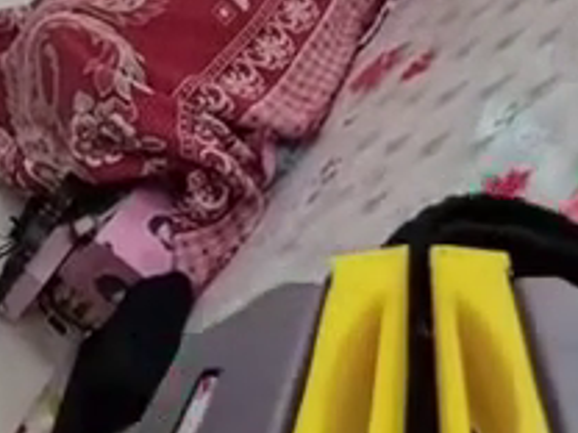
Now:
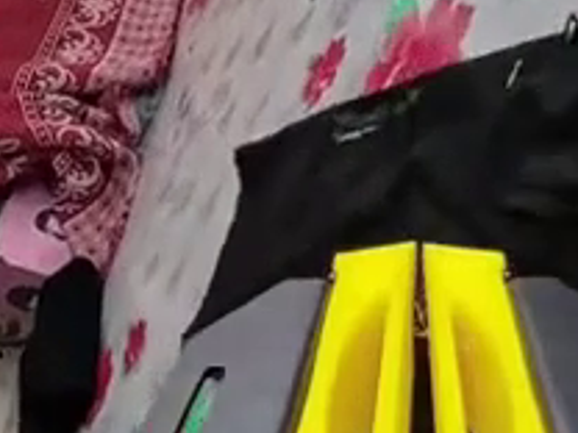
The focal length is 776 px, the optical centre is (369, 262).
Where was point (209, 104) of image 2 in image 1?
[359, 181]
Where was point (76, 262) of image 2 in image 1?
[174, 274]
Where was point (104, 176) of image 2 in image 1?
[227, 206]
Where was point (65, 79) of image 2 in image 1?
[223, 104]
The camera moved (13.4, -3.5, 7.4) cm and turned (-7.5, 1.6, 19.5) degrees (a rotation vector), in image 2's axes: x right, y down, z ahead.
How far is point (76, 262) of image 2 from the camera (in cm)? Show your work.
In image 1: (174, 274)
Lens distortion: too large to triangulate
Depth ≈ 140.6 cm
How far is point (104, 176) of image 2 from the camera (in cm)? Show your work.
In image 1: (227, 206)
Lens distortion: too large to triangulate
Depth ≈ 148.4 cm
